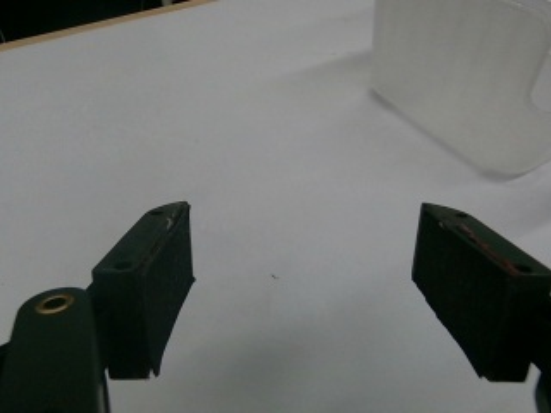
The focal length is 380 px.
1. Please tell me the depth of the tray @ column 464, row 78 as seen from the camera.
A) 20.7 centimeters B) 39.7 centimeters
A
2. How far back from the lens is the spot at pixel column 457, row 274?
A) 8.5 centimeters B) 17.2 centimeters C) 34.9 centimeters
A
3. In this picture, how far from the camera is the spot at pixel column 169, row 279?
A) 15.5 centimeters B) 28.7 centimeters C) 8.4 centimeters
C
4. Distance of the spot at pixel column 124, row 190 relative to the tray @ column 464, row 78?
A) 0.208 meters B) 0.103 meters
A
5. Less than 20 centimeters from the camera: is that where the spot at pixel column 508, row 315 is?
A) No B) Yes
B
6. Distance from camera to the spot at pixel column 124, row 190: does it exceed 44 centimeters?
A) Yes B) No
B
